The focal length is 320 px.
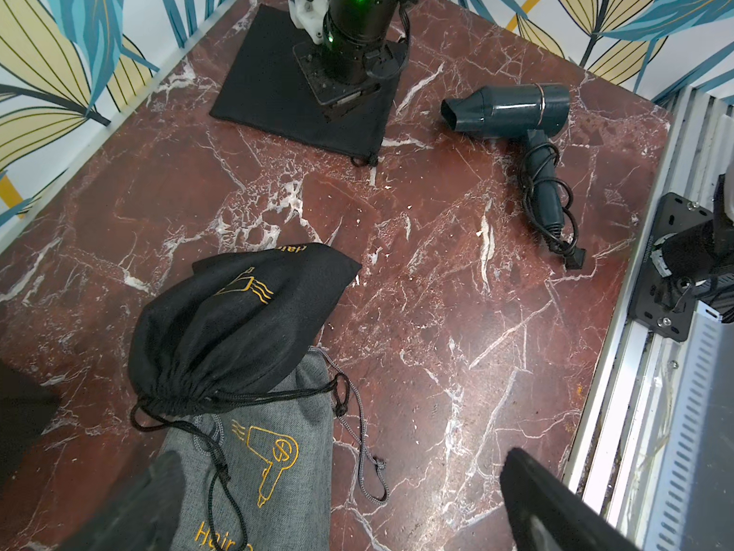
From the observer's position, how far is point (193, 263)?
391mm

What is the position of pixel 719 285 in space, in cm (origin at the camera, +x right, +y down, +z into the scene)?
(42.4, 1.1, 42.7)

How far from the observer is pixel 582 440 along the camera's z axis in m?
0.402

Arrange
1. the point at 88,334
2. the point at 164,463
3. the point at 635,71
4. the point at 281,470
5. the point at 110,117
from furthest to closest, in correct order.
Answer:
1. the point at 635,71
2. the point at 110,117
3. the point at 88,334
4. the point at 281,470
5. the point at 164,463

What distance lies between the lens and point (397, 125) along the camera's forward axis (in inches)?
19.51

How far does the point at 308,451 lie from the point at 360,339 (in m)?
0.144

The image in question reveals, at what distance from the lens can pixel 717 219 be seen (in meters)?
0.380

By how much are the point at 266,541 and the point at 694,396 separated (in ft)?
1.712

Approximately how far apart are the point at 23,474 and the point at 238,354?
1.023ft

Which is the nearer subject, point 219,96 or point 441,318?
point 441,318

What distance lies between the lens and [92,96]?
418mm

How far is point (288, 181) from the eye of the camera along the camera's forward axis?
44.6cm

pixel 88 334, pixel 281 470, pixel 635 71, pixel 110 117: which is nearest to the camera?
pixel 281 470

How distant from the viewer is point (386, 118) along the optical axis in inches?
18.94

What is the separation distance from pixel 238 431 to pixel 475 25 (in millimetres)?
673

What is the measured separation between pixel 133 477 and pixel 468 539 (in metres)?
0.365

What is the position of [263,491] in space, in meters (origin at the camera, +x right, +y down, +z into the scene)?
(-0.092, 0.177, 0.278)

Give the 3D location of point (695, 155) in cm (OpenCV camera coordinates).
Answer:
(50.3, -17.3, 54.5)

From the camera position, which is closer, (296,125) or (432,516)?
(432,516)

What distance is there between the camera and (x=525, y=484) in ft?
0.281

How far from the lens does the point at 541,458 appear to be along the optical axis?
0.391 meters

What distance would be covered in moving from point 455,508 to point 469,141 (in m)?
0.453
